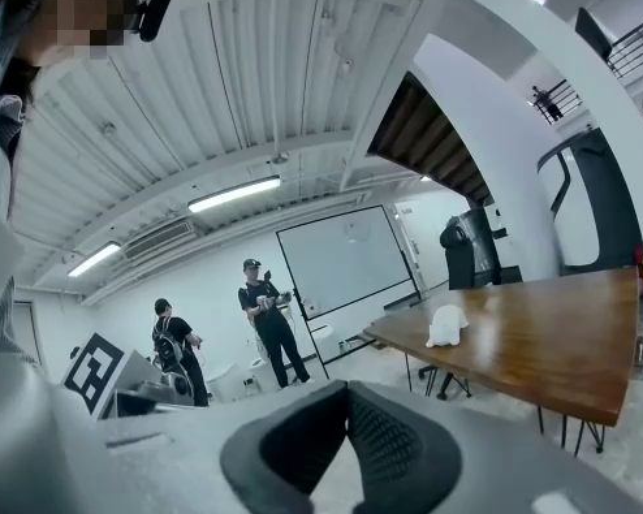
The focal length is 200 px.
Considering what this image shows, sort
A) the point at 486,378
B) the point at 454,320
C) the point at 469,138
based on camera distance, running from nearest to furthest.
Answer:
the point at 486,378, the point at 454,320, the point at 469,138

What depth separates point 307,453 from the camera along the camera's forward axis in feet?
0.237

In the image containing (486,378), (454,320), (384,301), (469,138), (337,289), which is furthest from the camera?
(384,301)

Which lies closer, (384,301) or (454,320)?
(454,320)

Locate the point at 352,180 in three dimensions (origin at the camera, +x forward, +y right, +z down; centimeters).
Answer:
(355.8, 54.2, -143.7)

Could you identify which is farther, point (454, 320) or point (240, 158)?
point (240, 158)

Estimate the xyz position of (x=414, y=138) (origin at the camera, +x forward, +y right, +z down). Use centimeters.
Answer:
(246.9, 127.5, -175.0)

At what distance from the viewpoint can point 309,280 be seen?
6.070ft

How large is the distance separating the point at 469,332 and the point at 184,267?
13.780ft

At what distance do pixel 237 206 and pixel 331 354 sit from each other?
9.672ft

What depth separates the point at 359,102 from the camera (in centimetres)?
207.7

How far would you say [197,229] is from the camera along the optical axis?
10.602 feet

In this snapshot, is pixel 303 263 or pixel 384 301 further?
pixel 384 301

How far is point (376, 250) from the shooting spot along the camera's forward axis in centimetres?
202.2

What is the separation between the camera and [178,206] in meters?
2.687

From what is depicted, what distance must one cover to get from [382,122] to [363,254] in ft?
6.349

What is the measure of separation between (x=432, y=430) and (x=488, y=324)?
1.822 feet

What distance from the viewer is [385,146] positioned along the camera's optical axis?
273.2cm

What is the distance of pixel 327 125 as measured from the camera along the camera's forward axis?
7.778 feet

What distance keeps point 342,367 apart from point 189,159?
324.1 cm

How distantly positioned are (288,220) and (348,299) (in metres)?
2.432

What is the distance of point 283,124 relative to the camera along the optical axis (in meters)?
2.140

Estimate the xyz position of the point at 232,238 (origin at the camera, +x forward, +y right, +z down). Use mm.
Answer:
(3593, -1659, -361)
